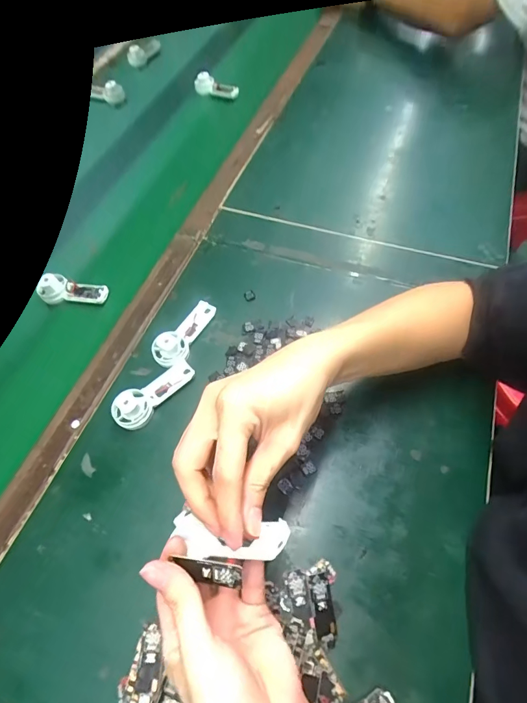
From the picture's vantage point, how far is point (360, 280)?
49.1 centimetres

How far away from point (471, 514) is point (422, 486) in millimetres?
45

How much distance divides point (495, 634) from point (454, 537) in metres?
0.073

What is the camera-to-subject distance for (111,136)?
2.471 ft

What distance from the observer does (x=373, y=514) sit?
353mm

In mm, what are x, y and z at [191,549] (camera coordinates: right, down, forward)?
(-48, 132, 255)

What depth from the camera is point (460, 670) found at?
0.294 meters

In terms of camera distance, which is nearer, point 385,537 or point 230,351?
point 385,537

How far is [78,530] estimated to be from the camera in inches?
14.07

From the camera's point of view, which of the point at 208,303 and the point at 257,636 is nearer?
the point at 257,636

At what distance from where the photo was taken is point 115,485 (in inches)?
14.81

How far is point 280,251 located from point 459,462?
331 mm

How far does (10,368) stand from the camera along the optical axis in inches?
19.53

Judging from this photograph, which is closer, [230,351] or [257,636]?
[257,636]

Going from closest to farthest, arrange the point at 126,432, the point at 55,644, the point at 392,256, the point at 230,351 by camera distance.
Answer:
the point at 55,644 → the point at 126,432 → the point at 230,351 → the point at 392,256

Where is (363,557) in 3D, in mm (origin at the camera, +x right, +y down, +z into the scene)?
(87, 180, 337)

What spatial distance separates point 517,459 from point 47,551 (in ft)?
1.503

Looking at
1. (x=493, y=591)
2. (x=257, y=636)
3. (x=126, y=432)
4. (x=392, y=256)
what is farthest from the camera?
(x=392, y=256)

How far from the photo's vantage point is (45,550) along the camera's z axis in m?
0.350

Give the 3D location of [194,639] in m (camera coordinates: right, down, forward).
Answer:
(-0.040, 0.165, 0.220)

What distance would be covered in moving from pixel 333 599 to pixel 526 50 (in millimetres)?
771

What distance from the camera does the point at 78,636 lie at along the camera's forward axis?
317 millimetres

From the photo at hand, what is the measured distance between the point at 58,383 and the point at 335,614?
1.429ft
